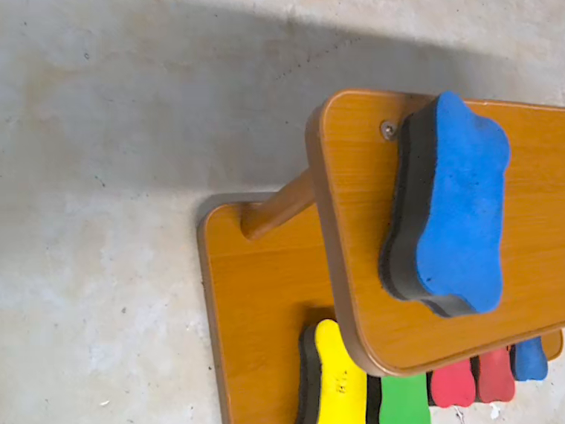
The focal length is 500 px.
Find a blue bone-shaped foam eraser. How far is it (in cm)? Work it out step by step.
Position in the image: (448, 215)
Endpoints: (439, 313), (453, 93)
Apparent span = sqrt((453 - 439)^2 + (313 - 93)^2) = 220 px
True span: about 7.4 cm
Distance = focal length * true span / apparent span = 500 * 7.4 / 220 = 16.8 cm
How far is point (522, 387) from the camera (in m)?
0.40
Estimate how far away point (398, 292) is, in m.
0.17
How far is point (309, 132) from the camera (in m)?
0.18
